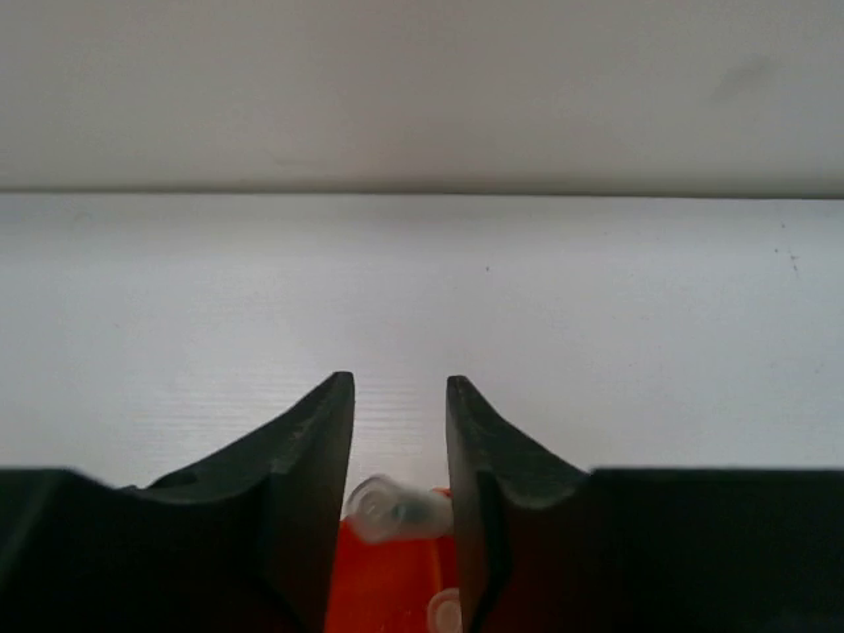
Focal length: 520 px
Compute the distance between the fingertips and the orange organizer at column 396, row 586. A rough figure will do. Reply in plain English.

Measured at the fingertips, my distance to the orange organizer at column 396, row 586 is 106 millimetres.

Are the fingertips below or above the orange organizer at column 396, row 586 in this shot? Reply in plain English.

In the shot, the fingertips are above the orange organizer at column 396, row 586.

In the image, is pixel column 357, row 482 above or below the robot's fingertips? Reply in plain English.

In the image, pixel column 357, row 482 is below the robot's fingertips.

